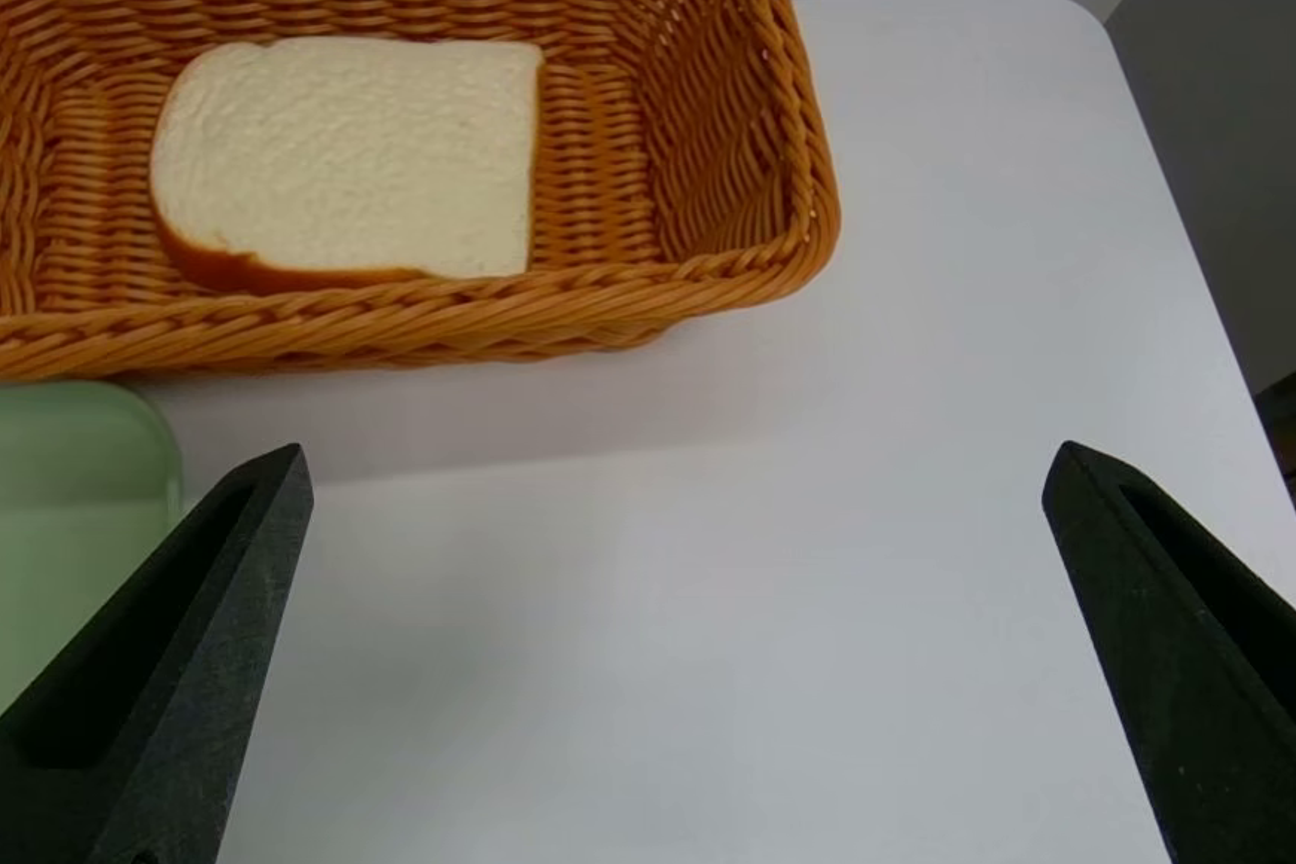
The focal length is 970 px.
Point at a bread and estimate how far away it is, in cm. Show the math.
Position in the image: (341, 143)
Edge pixels: (151, 165), (531, 165)
Size in pixels = 531 - 151 = 380 px
Actual size ≈ 13.0 cm
Distance = focal length · actual size / size in pixels = 970 · 13.0 / 380 = 33.2 cm
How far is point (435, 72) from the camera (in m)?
0.349
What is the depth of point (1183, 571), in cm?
9.2
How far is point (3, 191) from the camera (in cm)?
33.2
